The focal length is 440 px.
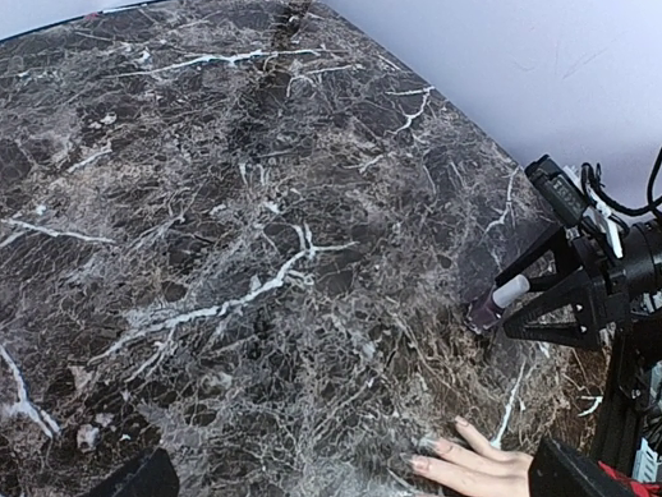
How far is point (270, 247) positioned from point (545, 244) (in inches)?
9.30

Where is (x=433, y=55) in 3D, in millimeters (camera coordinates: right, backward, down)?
(169, -666, -320)

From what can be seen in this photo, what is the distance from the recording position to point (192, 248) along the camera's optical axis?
1.001 feet

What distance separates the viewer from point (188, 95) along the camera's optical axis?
15.39 inches

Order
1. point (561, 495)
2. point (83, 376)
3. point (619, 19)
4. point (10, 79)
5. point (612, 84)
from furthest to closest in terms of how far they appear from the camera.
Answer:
point (612, 84) > point (619, 19) > point (10, 79) > point (83, 376) > point (561, 495)

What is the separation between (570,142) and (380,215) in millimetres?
400

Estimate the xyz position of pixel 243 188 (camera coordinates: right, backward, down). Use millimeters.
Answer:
(-72, -356, -49)

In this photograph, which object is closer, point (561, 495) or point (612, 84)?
point (561, 495)

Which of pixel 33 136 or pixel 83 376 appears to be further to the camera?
pixel 33 136

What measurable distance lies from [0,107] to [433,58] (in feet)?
2.04

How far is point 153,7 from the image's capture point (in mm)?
455

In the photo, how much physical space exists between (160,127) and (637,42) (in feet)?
2.01

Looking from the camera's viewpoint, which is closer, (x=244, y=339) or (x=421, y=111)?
(x=244, y=339)

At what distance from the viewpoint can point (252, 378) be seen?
0.888 ft

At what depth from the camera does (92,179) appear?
29.8 cm

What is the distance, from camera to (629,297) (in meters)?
0.28

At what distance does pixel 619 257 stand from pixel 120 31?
525mm

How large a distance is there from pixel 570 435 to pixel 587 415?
0.04 metres

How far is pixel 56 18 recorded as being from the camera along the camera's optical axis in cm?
39.4

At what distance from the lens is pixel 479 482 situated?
0.26m

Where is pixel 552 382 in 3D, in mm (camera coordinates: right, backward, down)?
(216, -378, 132)

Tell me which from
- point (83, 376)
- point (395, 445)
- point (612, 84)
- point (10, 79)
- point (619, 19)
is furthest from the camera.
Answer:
point (612, 84)

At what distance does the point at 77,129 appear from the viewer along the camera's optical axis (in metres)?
0.32
